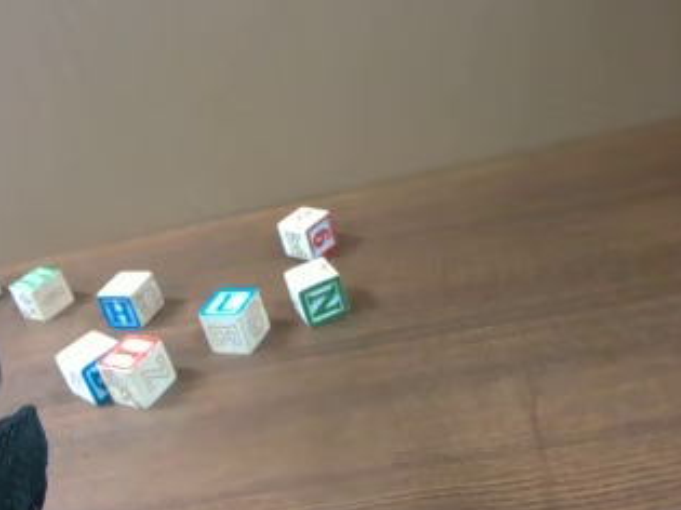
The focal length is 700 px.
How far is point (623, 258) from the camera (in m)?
0.450
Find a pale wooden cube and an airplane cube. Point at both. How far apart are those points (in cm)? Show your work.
Pale wooden cube: at (139, 370), depth ≈ 41.1 cm
Airplane cube: at (234, 323), depth ≈ 43.5 cm
Offset across the image ≈ 5.6 cm
Depth offset = 43.5 − 41.1 = 2.4 cm
Total distance = √(offset across the image² + depth offset²) = √(5.6² + 2.4²) = 6.1 cm
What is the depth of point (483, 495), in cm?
30.9
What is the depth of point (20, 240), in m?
0.661
